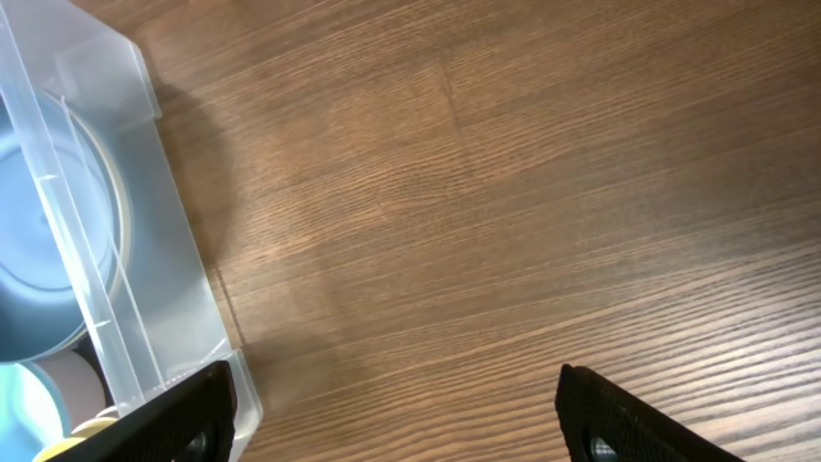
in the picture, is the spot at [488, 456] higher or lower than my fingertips lower
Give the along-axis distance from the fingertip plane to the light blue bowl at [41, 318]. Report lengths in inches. about 7.5 inches
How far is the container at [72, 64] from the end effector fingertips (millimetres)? about 304 millimetres
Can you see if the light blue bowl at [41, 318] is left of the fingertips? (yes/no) yes
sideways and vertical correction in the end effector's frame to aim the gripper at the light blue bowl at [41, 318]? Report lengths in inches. left by 11.3 inches, down by 5.0 inches
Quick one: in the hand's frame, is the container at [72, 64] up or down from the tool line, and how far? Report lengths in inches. up by 2.3 inches
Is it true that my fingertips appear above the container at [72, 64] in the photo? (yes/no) no
